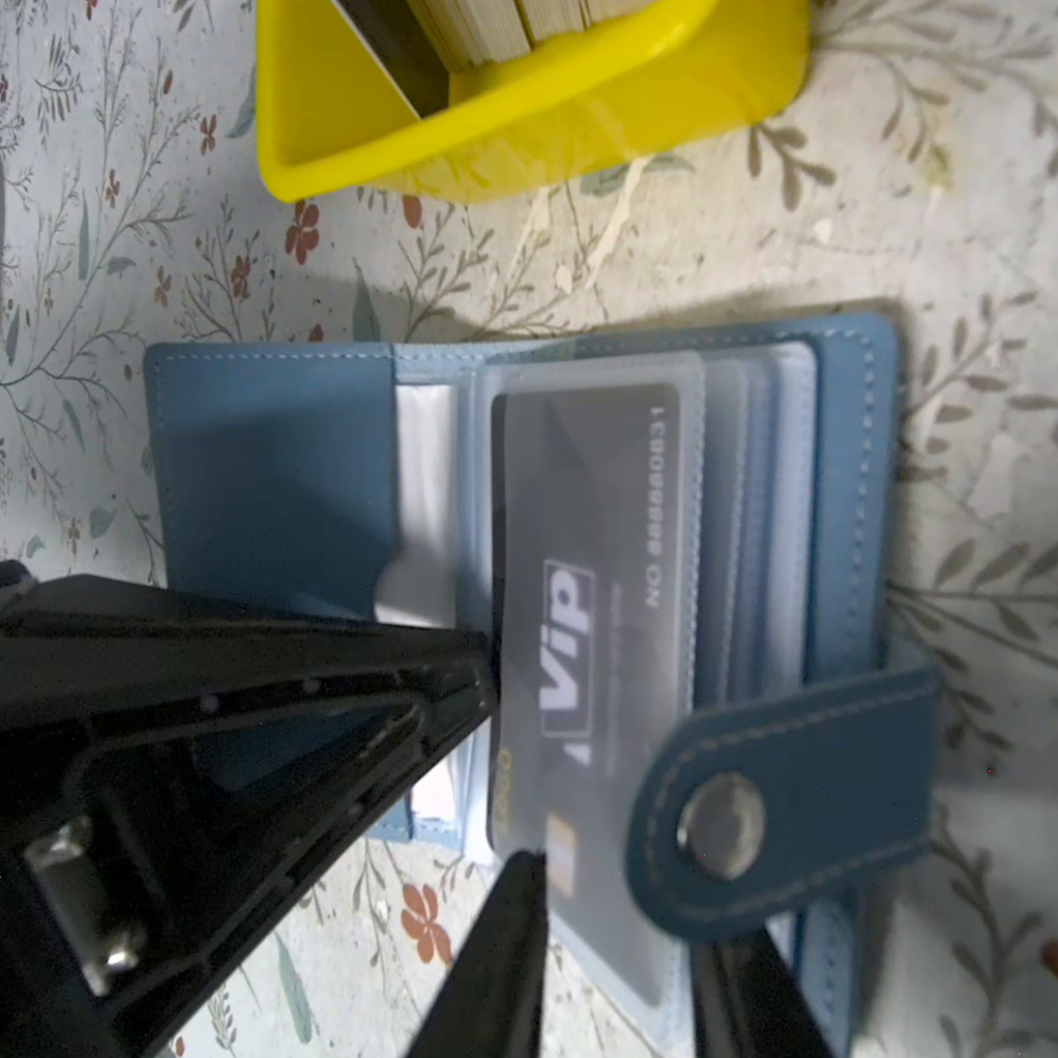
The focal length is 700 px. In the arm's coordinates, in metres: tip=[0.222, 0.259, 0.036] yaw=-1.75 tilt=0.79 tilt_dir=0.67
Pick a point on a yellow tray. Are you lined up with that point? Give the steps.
Yellow tray: pixel (520, 125)
Going straight down, the gripper lands at: (727, 824)
Error right in the picture ≈ -0.012 m
Error up in the picture ≈ 0.098 m
Picture right, in the arm's axes = (cos(yaw), sin(yaw)) = (cos(-1.75), sin(-1.75)) = (-0.178, -0.984)
Picture up, in the arm's axes = (-sin(yaw), cos(yaw)) = (0.984, -0.178)
Move = error right × picture right + error up × picture up = -0.012 × (-0.178, -0.984) + 0.098 × (0.984, -0.178) = (0.099, -0.006) m
New position = tip + move = (0.222, 0.259) + (0.099, -0.006) = (0.321, 0.253) m
Length of the move = √(0.099² + (-0.006)²) = 0.099 m
Lined up (within 0.02 m)? 0.099 ≥ 0.02, so no
